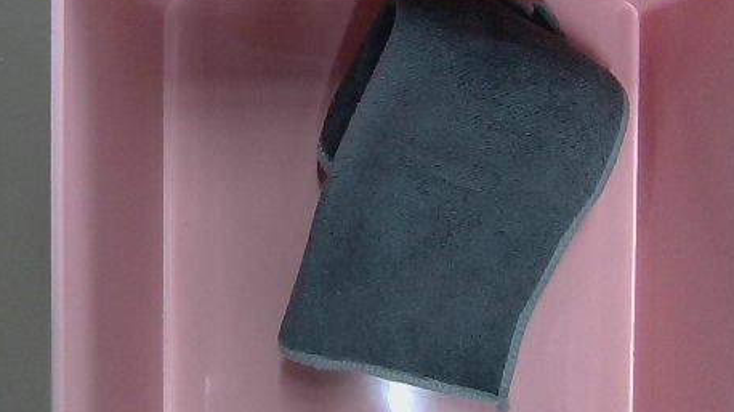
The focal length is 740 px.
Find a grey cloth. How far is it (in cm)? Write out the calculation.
Position in the image: (473, 130)
Opposite edges: (415, 383), (503, 0)
Span in the image = √((503 - 415)² + (383 - 0)²) = 393 px
Real span ≈ 17.1 cm
Distance from the camera = focal length × real span / span in the image = 740 × 17.1 / 393 = 32.2 cm
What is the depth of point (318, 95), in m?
0.35
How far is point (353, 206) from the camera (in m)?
0.31
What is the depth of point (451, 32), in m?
0.31
